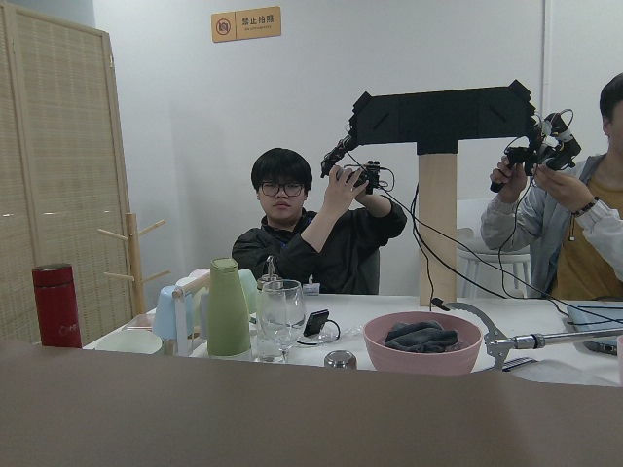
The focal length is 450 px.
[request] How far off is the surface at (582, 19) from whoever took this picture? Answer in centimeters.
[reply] Around 211.2 centimeters
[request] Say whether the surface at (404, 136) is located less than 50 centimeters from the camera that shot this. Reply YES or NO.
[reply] NO
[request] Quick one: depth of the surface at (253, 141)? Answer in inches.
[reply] Around 100.0 inches
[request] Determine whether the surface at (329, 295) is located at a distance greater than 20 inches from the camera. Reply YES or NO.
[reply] YES
